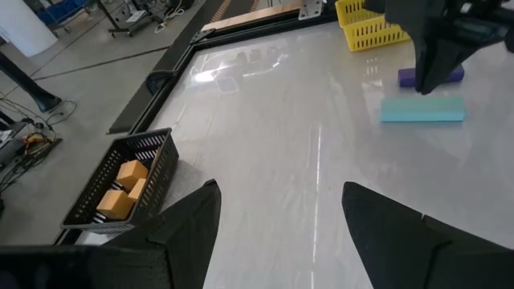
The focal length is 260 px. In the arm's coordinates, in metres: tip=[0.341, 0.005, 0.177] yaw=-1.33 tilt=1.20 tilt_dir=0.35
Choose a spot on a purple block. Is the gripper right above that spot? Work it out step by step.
Purple block: at (407, 78)
Spot straight below the gripper: below the image
Gap right in the image ~ 0.167 m
Gap up in the image ~ 0.264 m
Image right, in the arm's axes = (cos(yaw), sin(yaw)) = (cos(-1.33), sin(-1.33)) = (0.238, -0.971)
Image up, in the arm's axes = (-sin(yaw), cos(yaw)) = (0.971, 0.238)
Move = gap right * image right + gap up * image up = 0.167 * (0.238, -0.971) + 0.264 * (0.971, 0.238) = (0.296, -0.099) m
Target = tip + move = (0.341, 0.005) + (0.296, -0.099) = (0.637, -0.094) m
Length of the move = sqrt(0.296**2 + (-0.099)**2) = 0.312 m
Lined up (within 0.02 m)? 0.312 >= 0.02, so no
